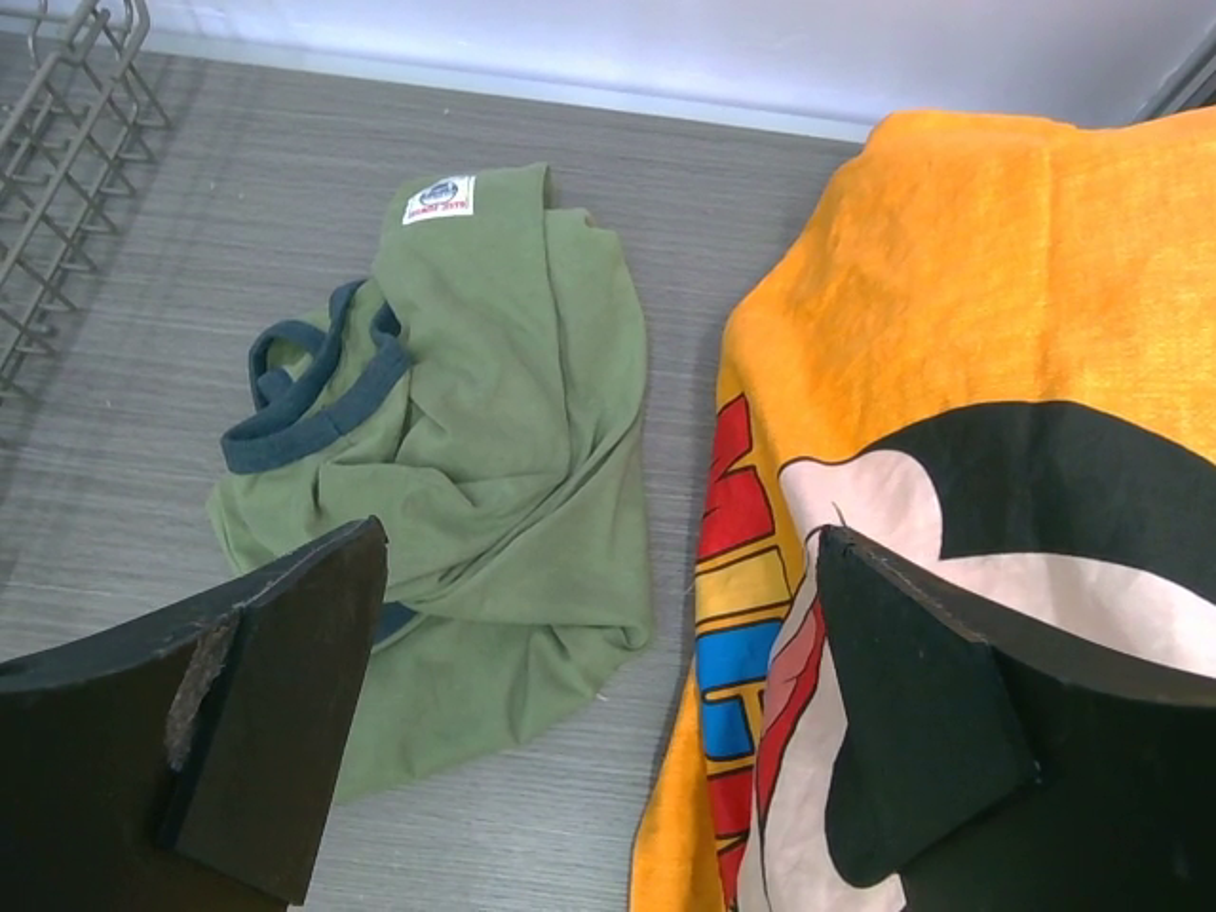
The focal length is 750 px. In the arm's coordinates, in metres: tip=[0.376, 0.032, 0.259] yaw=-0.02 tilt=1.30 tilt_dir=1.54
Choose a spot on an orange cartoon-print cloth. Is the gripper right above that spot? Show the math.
Orange cartoon-print cloth: at (969, 375)
Where the gripper would land: (588, 689)
Offset right in the picture ≈ 0.133 m
Offset up in the picture ≈ 0.092 m
Picture right, in the arm's axes = (cos(yaw), sin(yaw)) = (cos(-0.02), sin(-0.02)) = (1.000, -0.020)
Picture up, in the arm's axes = (-sin(yaw), cos(yaw)) = (0.020, 1.000)
Move = offset right × picture right + offset up × picture up = 0.133 × (1.000, -0.020) + 0.092 × (0.020, 1.000) = (0.135, 0.089) m
Goal = tip + move = (0.376, 0.032) + (0.135, 0.089) = (0.511, 0.121) m
Length of the move = √(0.135² + 0.089²) = 0.162 m
Lined up (within 0.02 m)? 0.162 ≥ 0.02, so no
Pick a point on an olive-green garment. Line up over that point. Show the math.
Olive-green garment: at (491, 456)
Where the gripper would land: (588, 689)
Offset right in the picture ≈ -0.049 m
Offset up in the picture ≈ 0.102 m
Picture right, in the arm's axes = (cos(yaw), sin(yaw)) = (cos(-0.02), sin(-0.02)) = (1.000, -0.020)
Picture up, in the arm's axes = (-sin(yaw), cos(yaw)) = (0.020, 1.000)
Move = offset right × picture right + offset up × picture up = -0.049 × (1.000, -0.020) + 0.102 × (0.020, 1.000) = (-0.047, 0.103) m
Goal = tip + move = (0.376, 0.032) + (-0.047, 0.103) = (0.329, 0.135) m
Length of the move = √((-0.047)² + 0.103²) = 0.113 m
Already lined up (within 0.02 m)? 0.113 ≥ 0.02, so no
